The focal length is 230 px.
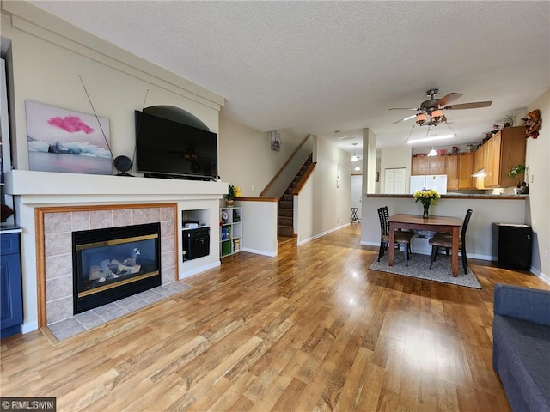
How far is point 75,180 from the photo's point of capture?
2143 mm

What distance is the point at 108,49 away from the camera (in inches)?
93.9

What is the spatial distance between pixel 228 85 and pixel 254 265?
276 cm

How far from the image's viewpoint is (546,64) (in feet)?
8.70

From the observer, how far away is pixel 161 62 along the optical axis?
2.69 m

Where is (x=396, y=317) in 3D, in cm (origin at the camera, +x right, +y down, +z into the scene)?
(120, 110, 231)

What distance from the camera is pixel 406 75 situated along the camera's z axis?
293 cm

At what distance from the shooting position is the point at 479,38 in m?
2.20

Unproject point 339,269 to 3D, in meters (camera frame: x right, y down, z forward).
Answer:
(1.04, 1.02, 3.76)

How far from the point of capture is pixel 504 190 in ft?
16.4

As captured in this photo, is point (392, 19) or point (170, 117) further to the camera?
point (170, 117)

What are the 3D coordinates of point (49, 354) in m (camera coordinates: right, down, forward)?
(-1.69, 1.11, 1.75)

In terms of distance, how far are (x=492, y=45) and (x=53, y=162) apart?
434 cm

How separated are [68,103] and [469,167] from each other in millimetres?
8569

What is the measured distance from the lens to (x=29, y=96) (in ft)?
6.64

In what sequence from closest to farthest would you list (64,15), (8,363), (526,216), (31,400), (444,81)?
(31,400)
(8,363)
(64,15)
(444,81)
(526,216)

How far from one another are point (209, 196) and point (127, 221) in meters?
1.17

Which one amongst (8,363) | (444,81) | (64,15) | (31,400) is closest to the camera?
(31,400)

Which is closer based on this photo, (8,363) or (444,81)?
(8,363)

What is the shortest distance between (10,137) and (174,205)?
1577mm

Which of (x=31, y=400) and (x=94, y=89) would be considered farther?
(x=94, y=89)

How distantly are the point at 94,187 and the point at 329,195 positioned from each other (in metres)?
5.79

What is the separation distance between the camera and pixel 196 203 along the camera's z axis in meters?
3.42
